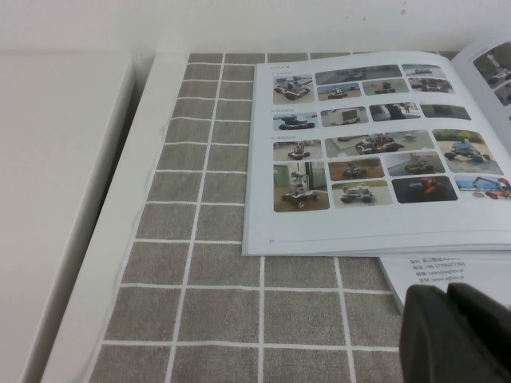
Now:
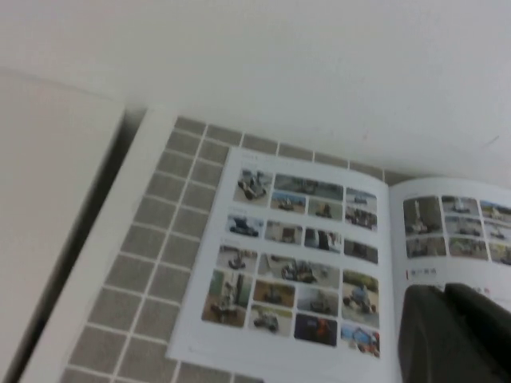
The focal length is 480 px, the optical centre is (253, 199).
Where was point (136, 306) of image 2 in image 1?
[191, 214]
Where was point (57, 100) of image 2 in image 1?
[55, 66]
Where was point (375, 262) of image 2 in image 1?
[467, 118]
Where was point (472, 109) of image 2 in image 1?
out of view
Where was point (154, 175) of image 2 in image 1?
[178, 101]
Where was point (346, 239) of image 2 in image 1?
[422, 105]
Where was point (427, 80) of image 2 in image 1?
out of view
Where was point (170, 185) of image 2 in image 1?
[198, 106]
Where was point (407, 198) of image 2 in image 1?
[476, 57]
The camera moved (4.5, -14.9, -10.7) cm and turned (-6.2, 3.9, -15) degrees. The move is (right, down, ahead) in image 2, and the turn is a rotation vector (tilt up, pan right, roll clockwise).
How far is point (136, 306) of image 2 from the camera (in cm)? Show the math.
In image 1: (191, 214)
Lens distortion: small
Without the rotation = (191, 214) rotated by (6.2, -3.9, 15) degrees = (162, 141)
Parallax in y = 141 - 306 = -165 px
Pixels from centre = 141 - 199 = -58 px
Depth = (focal length * move down - pixels from centre * move ahead) / parallax = (480 * (-14.9) - (-58) * (-10.7)) / (-165) = (-7152 - 620.6) / (-165) = -7772.6 / (-165) = 47.1 cm
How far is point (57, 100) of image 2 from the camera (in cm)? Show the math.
In image 1: (55, 66)
Lens distortion: small
Without the rotation = (55, 66) rotated by (6.2, -3.9, 15) degrees = (58, -52)
Parallax in y = -52 - 100 = -152 px
Pixels from centre = -52 - 199 = -251 px
Depth = (focal length * move down - pixels from centre * move ahead) / parallax = (480 * (-14.9) - (-251) * (-10.7)) / (-152) = (-7152 - 2685.7) / (-152) = -9837.7 / (-152) = 64.7 cm
